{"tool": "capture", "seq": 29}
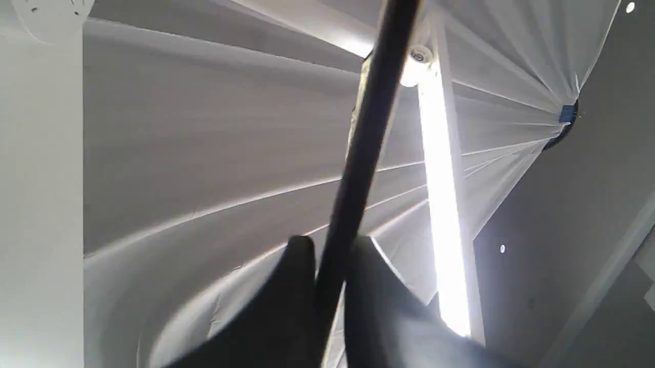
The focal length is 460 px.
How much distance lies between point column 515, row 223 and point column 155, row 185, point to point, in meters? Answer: 2.97 m
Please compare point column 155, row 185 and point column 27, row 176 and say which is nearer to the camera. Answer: point column 27, row 176
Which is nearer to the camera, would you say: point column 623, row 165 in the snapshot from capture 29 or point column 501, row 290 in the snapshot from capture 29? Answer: point column 623, row 165 in the snapshot from capture 29
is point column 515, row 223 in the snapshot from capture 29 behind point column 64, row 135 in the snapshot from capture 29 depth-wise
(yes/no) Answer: yes
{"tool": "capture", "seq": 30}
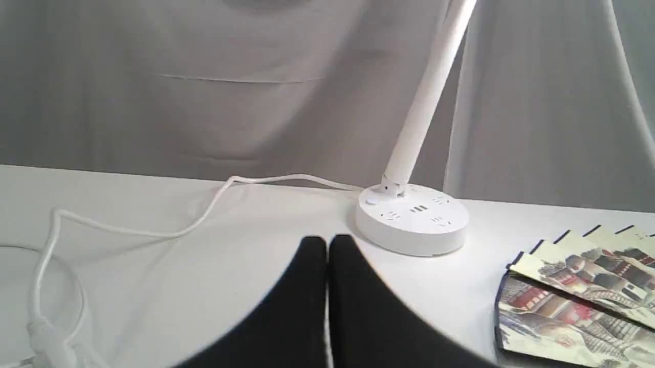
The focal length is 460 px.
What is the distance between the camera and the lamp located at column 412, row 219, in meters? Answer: 0.57 m
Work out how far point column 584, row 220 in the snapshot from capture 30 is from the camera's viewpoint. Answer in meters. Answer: 0.67 m
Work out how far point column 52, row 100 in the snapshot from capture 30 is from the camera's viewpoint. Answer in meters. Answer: 1.46 m
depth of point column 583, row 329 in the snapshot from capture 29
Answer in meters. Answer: 3.12 m
